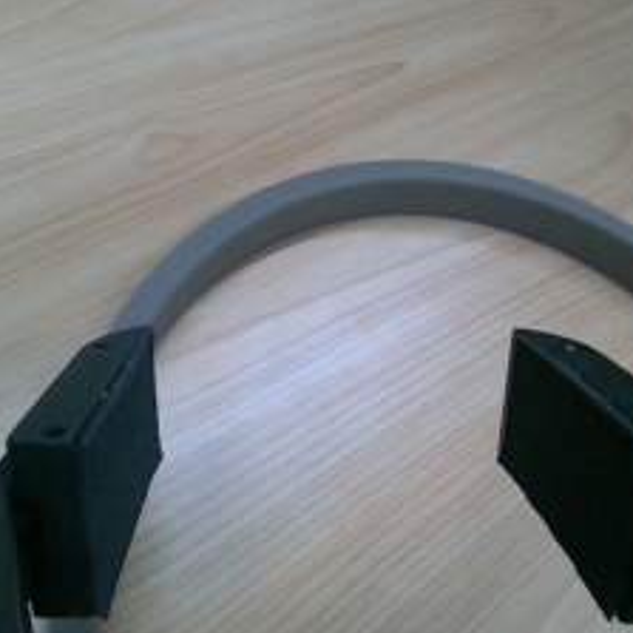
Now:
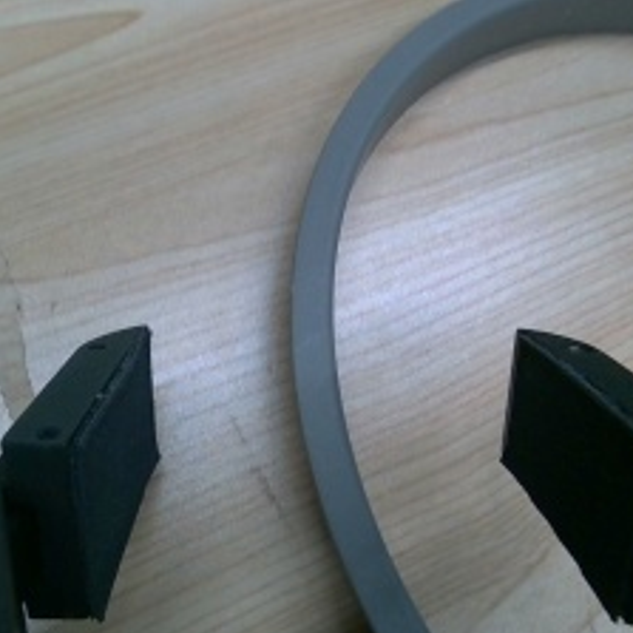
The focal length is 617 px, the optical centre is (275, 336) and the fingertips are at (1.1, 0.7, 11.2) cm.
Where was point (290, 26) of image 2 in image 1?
[68, 244]
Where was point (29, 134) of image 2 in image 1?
out of view
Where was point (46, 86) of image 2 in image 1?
out of view
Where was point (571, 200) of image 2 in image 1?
[348, 382]
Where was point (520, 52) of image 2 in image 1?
[291, 245]
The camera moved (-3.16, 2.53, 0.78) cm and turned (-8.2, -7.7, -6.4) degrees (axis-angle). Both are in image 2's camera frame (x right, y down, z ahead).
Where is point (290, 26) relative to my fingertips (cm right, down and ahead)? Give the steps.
Match in image 1: (68, 244)
Lens distortion: small
Corrected for the turn = (68, 244) rotated by (8.2, 7.7, 6.4) degrees = (168, 138)
Shift in x = 168 - 290 = -122 px
Pixels from centre = 168 - 275 = -107 px
Depth = (focal length · move right - pixels from centre · move ahead) / shift = (617 · (-3.16) - (-107) · 0.78) / (-122) = (-1949.72 - (-83.46)) / (-122) = -1866.26 / (-122) = 15.3 cm
Right of the camera = (x - centre x) · depth / focal length = (290 - 275) · 15.3 / 617 = 0.4 cm
Down from the camera = (y - centre y) · depth / focal length = (26 - 336) · 15.3 / 617 = -7.7 cm
Offset = (right, down, depth) - fingertips = (0.4, -7.7, 15.3) - (1.1, 0.7, 11.2) = (-0.7, -8.4, 4.1) cm
Between the fingers? no
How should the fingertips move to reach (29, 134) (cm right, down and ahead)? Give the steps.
Match in image 1: out of view, so can't triangulate
Estimated depth ≈ 13.1 cm
Right of the camera = (x - centre x) · depth / focal length = (29 - 275) · 13.1 / 617 = -5.2 cm
Down from the camera = (y - centre y) · depth / focal length = (134 - 336) · 13.1 / 617 = -4.3 cm
Offset = (right, down, depth) - fingertips = (-5.2, -4.3, 13.1) - (1.1, 0.7, 11.2) = (-6.3, -5.0, 1.9) cm
Between the fingers? no
